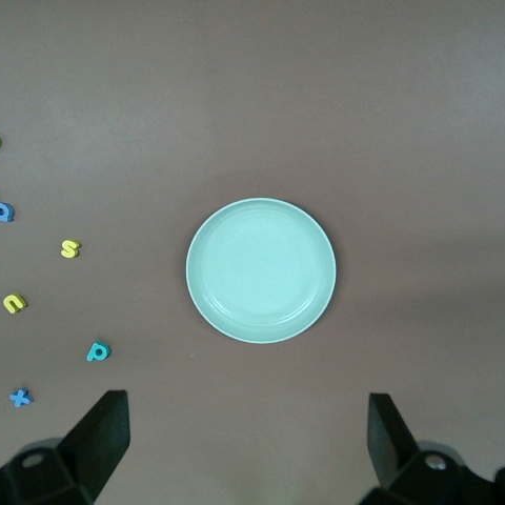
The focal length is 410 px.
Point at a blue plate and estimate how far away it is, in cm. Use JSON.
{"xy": [261, 258], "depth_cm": 55.5}
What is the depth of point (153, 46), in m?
0.51
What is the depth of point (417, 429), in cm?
60.8
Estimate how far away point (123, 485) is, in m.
0.64
